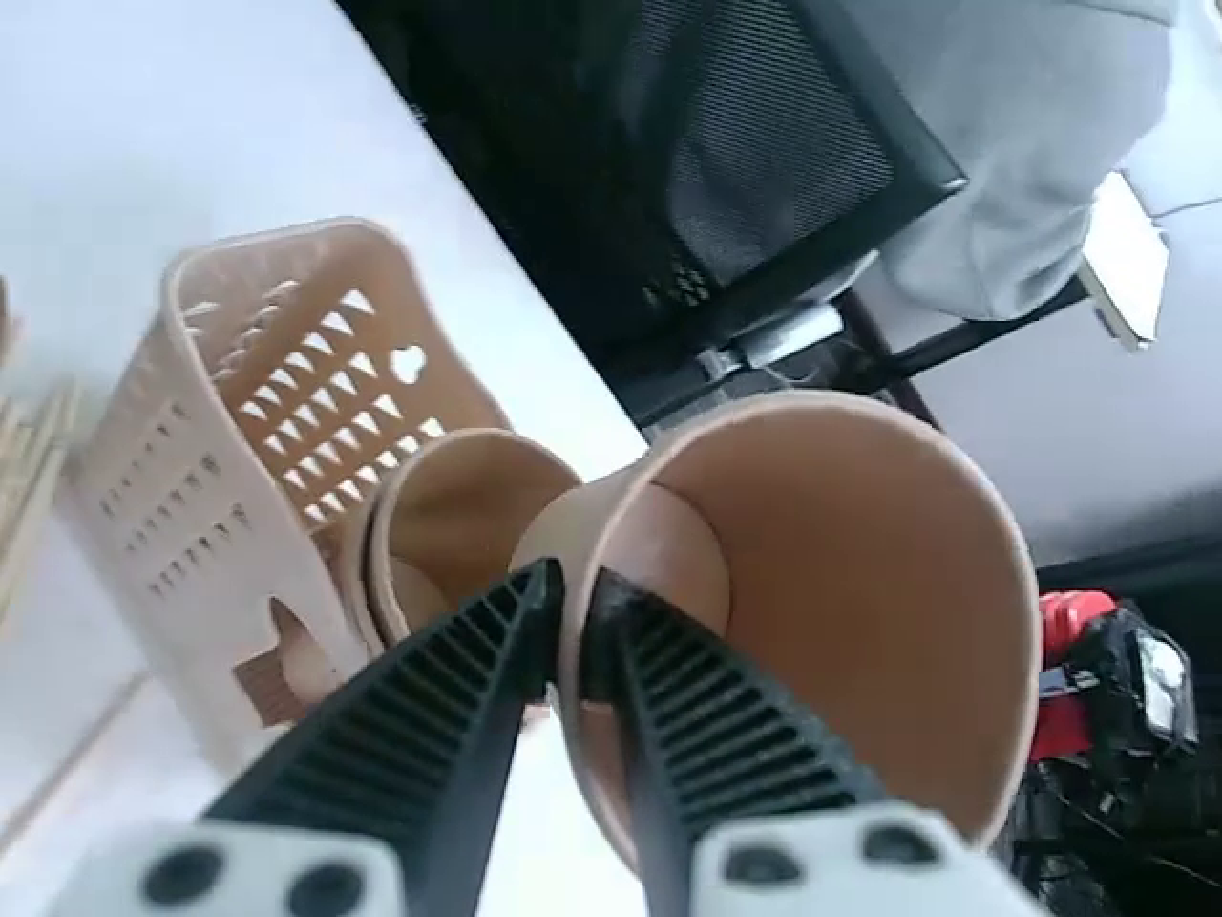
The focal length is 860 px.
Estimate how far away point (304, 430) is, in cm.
34.8
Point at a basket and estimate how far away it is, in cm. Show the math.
Pixel: (294, 367)
Endpoints: (106, 574), (458, 359)
Apparent size = sqrt((458 - 106)**2 + (574 - 359)**2) = 412 px
Actual size ~ 15.7 cm
Distance = focal length * actual size / apparent size = 860 * 15.7 / 412 = 32.8 cm
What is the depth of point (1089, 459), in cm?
176.9
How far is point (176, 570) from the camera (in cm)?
29.4
